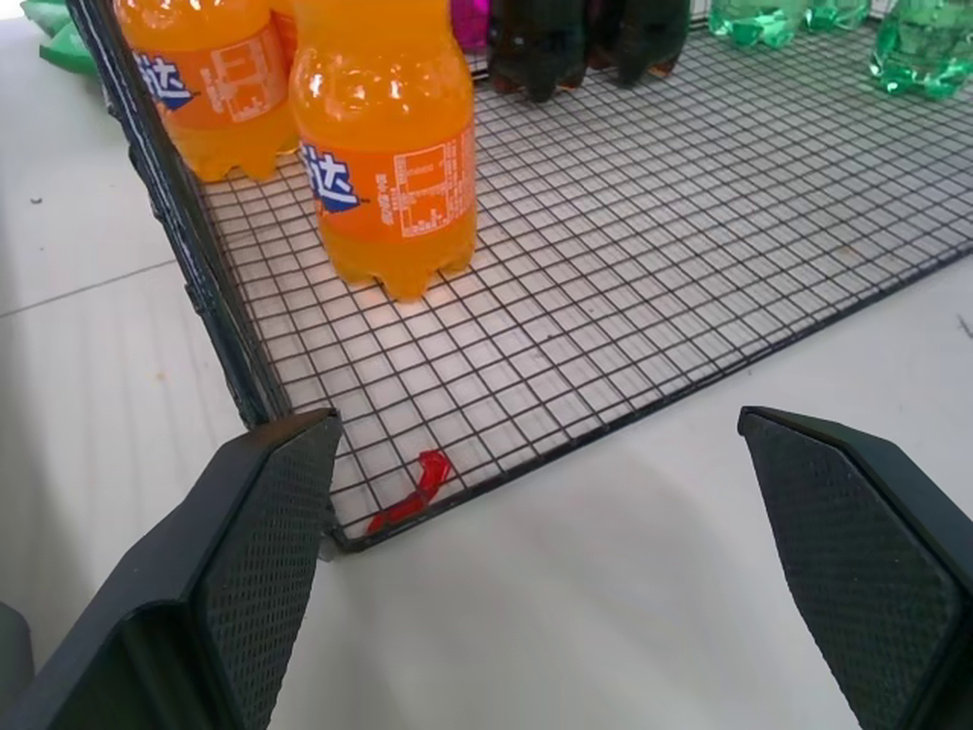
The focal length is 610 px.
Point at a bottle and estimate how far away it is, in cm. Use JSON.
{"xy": [380, 76], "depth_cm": 18.2}
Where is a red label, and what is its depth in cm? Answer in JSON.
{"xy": [210, 87], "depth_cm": 25.8}
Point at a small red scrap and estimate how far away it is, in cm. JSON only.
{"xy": [434, 463], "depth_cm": 19.1}
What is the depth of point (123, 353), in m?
0.226
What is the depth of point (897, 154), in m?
0.311
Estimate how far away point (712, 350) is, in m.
0.221
